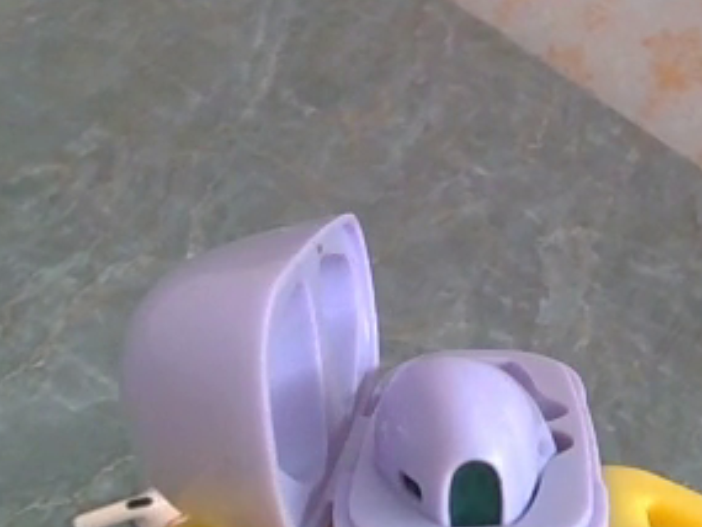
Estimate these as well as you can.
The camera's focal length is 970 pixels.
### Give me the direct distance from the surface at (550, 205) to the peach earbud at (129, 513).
about 30.9 centimetres

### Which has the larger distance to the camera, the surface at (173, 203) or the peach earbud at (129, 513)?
the surface at (173, 203)

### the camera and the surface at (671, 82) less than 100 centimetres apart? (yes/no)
yes

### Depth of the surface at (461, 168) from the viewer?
about 54.4 centimetres

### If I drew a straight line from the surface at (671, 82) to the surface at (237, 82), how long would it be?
about 33.7 centimetres

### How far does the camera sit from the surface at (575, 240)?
about 52.7 centimetres

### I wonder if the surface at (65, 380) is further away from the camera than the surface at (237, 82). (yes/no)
no

